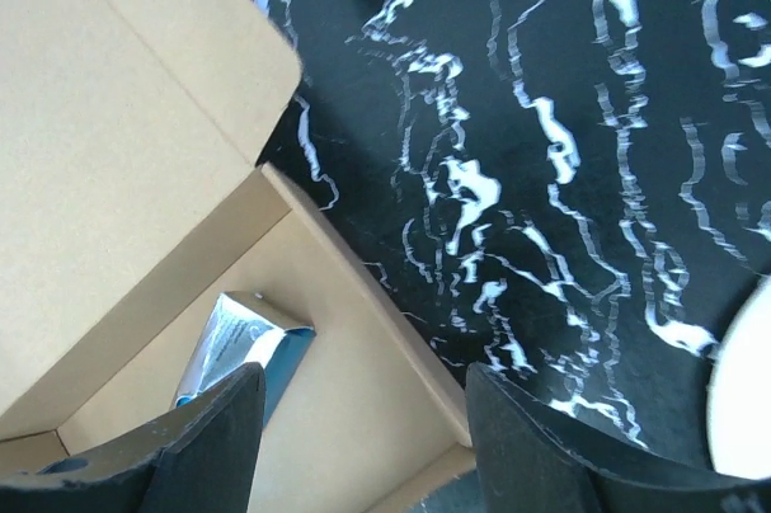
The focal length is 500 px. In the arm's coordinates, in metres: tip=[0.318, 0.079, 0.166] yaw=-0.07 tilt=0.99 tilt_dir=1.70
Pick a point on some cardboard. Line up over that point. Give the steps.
Cardboard: at (117, 199)
Going straight down, the gripper lands at: (433, 365)
Gap right in the image ≈ -0.159 m
Gap up in the image ≈ 0.089 m
Image right, in the arm's axes = (cos(yaw), sin(yaw)) = (cos(-0.07), sin(-0.07)) = (0.998, -0.070)
Image up, in the arm's axes = (-sin(yaw), cos(yaw)) = (0.070, 0.998)
Move = gap right · image right + gap up · image up = -0.159 · (0.998, -0.070) + 0.089 · (0.070, 0.998) = (-0.152, 0.100) m
Goal = tip + move = (0.318, 0.079) + (-0.152, 0.100) = (0.166, 0.179) m
Length of the move = √((-0.152)² + 0.100²) = 0.182 m
Already lined up (within 0.02 m)? 0.182 ≥ 0.02, so no
